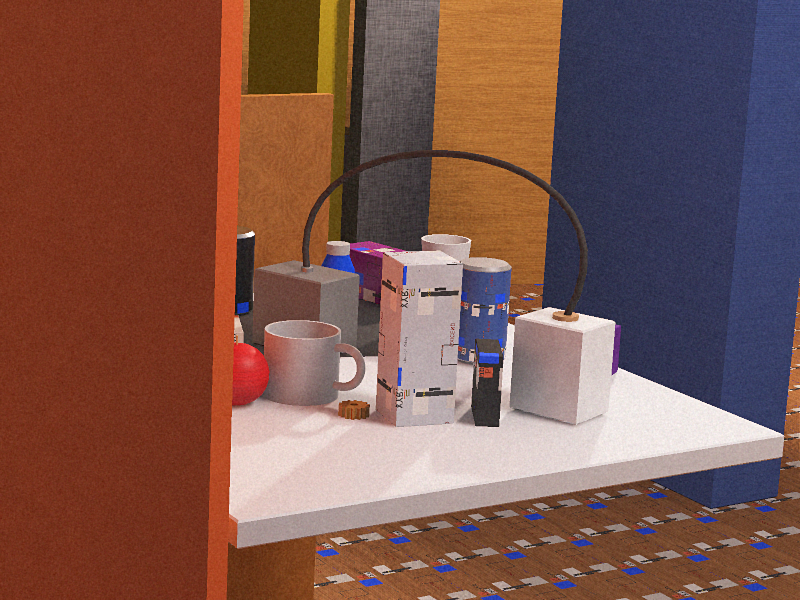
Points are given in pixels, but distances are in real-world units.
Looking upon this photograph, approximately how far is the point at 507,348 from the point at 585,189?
168.9 centimetres

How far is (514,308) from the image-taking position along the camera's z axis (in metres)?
5.305

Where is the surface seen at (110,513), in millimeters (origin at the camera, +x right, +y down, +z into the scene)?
(-291, 214, 1822)

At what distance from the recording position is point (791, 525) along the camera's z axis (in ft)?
11.837

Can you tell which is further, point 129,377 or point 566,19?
point 566,19

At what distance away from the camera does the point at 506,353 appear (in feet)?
7.474

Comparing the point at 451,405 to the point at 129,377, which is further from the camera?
the point at 451,405

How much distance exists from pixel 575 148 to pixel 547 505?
2.658 feet

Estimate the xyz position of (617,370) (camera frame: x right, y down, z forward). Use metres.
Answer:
(0.265, 0.086, 2.216)

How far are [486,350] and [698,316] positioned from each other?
5.772ft

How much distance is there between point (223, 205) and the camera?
156.1 centimetres

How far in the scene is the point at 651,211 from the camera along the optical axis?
3.758 m

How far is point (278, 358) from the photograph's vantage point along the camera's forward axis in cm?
200.9

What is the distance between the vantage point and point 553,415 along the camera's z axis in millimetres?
2000

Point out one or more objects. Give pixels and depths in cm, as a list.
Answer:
- mug (307, 363): 200.3 cm
- can (483, 304): 218.7 cm

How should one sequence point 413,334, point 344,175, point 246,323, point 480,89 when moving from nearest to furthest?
point 413,334 → point 344,175 → point 246,323 → point 480,89

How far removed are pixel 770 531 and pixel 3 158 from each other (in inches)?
80.37

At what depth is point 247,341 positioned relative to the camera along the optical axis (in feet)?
7.432
